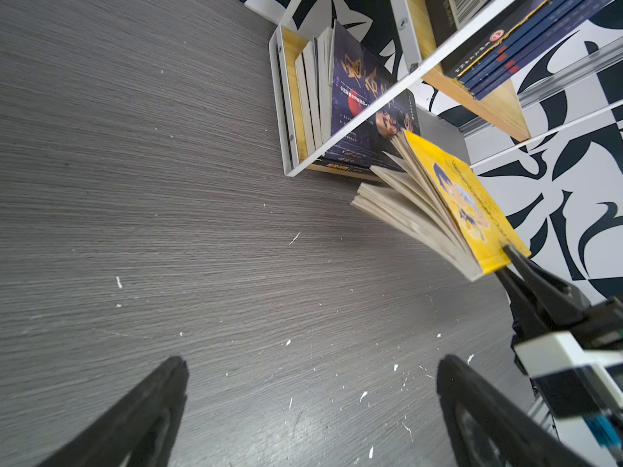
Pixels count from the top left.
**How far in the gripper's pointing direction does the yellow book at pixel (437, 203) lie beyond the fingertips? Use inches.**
The yellow book at pixel (437, 203) is 6.7 in ahead.

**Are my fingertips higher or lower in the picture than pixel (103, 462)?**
In the picture, the fingertips appear higher than pixel (103, 462).

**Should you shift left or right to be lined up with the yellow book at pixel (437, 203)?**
From what I can see, right.

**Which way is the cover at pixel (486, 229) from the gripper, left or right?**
I'd say right.

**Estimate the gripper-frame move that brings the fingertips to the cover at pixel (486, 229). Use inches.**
The hand-frame displacement from the fingertips to the cover at pixel (486, 229) is 7.4 in right, 1.6 in down and 7.1 in forward.

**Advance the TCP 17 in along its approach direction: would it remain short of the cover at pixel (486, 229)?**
No

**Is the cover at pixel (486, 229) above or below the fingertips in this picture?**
The cover at pixel (486, 229) appears above the fingertips in the picture.

